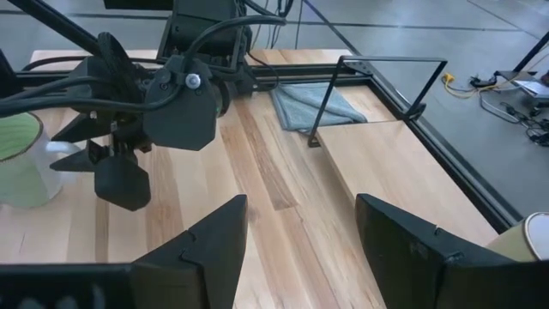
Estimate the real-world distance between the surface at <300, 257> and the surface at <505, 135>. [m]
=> 2.720 m.
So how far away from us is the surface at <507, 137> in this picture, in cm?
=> 227.2 cm.
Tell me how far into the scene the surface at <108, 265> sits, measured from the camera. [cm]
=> 3.5 cm.
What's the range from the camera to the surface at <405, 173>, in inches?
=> 18.2 in.
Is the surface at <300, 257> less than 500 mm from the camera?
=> Yes.
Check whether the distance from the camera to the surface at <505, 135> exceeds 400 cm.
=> No.
